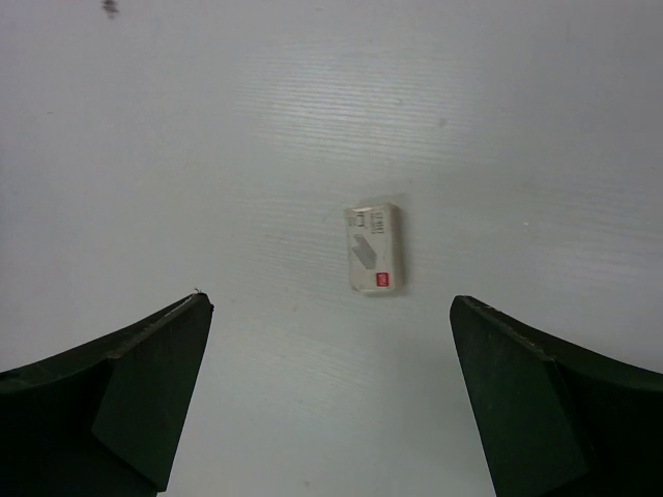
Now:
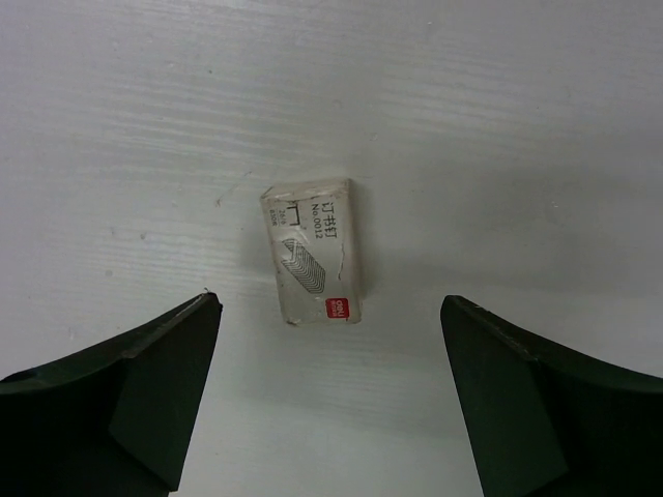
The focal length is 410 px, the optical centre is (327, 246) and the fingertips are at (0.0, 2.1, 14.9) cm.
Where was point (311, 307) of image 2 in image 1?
[366, 278]
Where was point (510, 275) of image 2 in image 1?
[505, 277]
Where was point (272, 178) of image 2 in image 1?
[353, 205]
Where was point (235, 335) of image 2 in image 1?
[323, 298]
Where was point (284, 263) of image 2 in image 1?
[353, 249]
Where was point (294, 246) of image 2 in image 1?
[360, 239]
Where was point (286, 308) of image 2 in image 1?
[352, 278]
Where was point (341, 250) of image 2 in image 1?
[385, 241]
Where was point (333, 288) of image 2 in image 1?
[380, 266]
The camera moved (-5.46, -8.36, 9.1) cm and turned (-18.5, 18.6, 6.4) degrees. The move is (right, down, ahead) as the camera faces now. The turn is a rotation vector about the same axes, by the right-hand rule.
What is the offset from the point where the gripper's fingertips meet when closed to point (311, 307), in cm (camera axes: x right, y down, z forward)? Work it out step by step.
Match in image 1: (366, 278)
Lens distortion: small
Without the rotation = (366, 278) rotated by (18.5, -18.6, -6.4) degrees = (225, 145)
Disparity in y = 145 - 307 = -162 px
Pixels from centre = 145 - 246 = -101 px
Depth = (focal length · move down - pixels from centre · move ahead) / disparity = (410 · (-8.36) - (-101) · 9.1) / (-162) = (-3427.6 - (-919.1)) / (-162) = -2508.5 / (-162) = 15.5 cm
Right of the camera = (x - centre x) · depth / focal length = (311 - 327) · 15.5 / 410 = -0.6 cm
Down from the camera = (y - centre y) · depth / focal length = (307 - 246) · 15.5 / 410 = 2.3 cm
From the fingertips = (right, down, depth) - fingertips = (-0.6, 2.3, 15.5) - (0.0, 2.1, 14.9) = (-0.6, 0.2, 0.6) cm
Between the fingers? yes
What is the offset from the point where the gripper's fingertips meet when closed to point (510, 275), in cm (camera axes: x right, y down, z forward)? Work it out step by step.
Match in image 1: (505, 277)
Lens distortion: small
Without the rotation = (505, 277) rotated by (18.5, -18.6, -6.4) degrees = (359, 132)
Disparity in x = 359 - 510 = -151 px
Pixels from centre = 359 - 327 = 32 px
Depth = (focal length · move right - pixels from centre · move ahead) / disparity = (410 · (-5.46) - 32 · 9.1) / (-151) = (-2238.6 - 291.2) / (-151) = -2529.8 / (-151) = 16.8 cm
Right of the camera = (x - centre x) · depth / focal length = (510 - 327) · 16.8 / 410 = 7.5 cm
Down from the camera = (y - centre y) · depth / focal length = (275 - 246) · 16.8 / 410 = 1.2 cm
From the fingertips = (right, down, depth) - fingertips = (7.5, 1.2, 16.8) - (0.0, 2.1, 14.9) = (7.5, -0.9, 1.9) cm
Between the fingers? no
